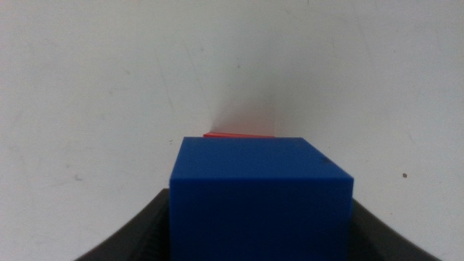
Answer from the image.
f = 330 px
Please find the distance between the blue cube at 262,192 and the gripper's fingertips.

Something like 1 in.

